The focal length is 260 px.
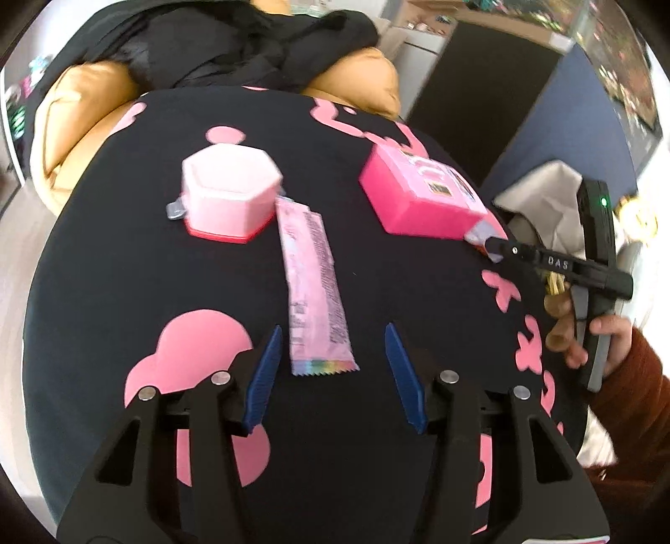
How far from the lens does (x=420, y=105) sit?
70.9 centimetres

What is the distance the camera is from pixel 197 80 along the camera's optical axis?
0.980ft

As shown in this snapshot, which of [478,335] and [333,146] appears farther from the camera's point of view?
[333,146]

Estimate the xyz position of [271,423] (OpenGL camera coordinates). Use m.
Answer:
(-0.028, -0.072, -0.101)

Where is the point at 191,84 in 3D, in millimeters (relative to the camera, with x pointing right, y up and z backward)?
(-237, 306, -299)

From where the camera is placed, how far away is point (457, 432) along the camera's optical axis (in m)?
0.050

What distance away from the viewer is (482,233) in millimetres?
260

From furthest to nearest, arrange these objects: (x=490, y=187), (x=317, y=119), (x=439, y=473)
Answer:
1. (x=490, y=187)
2. (x=317, y=119)
3. (x=439, y=473)

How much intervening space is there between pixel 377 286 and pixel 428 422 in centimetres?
11.6

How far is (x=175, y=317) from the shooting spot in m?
0.112

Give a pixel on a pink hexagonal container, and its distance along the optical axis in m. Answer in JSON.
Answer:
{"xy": [228, 188], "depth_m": 0.130}

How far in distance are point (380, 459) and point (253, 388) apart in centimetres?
8.4

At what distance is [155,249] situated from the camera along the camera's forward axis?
127mm

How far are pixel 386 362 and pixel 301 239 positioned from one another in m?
0.091

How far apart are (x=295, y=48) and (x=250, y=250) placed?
497 millimetres

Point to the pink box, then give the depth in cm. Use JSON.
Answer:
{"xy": [419, 196], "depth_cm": 17.7}

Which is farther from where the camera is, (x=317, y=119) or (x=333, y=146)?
(x=317, y=119)

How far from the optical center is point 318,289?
14.7 centimetres

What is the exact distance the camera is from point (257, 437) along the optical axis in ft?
0.309

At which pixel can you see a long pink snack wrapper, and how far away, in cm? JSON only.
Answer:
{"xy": [311, 284], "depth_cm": 14.6}
